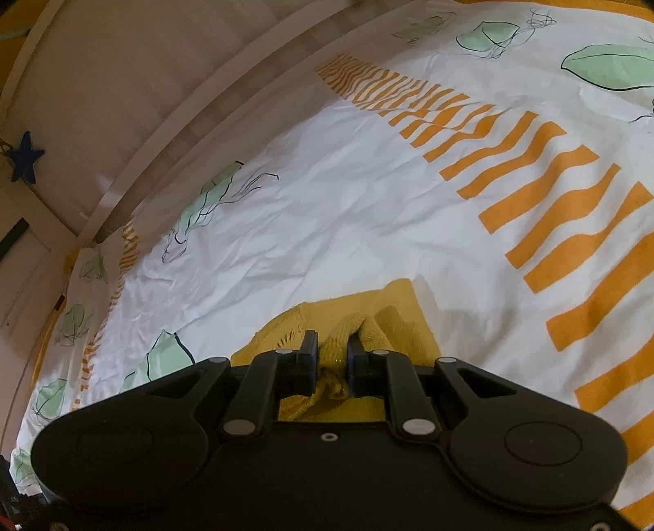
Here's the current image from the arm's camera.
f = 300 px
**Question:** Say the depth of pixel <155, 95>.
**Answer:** 71.7 cm

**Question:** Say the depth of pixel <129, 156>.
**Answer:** 83.1 cm

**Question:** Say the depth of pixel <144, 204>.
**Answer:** 87.2 cm

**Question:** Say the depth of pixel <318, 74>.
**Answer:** 61.4 cm

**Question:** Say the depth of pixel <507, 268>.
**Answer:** 12.7 cm

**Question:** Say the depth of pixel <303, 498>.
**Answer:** 3.9 cm

